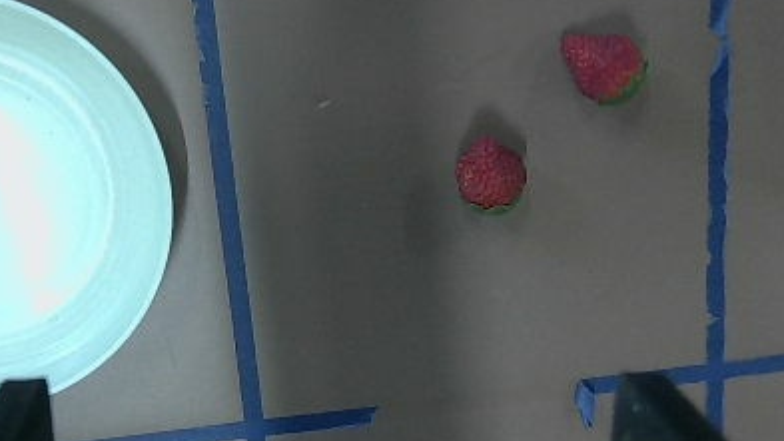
the strawberry at pixel (x=609, y=66) width estimate = 3.2 centimetres
the strawberry at pixel (x=609, y=66) observed depth = 41.1 centimetres
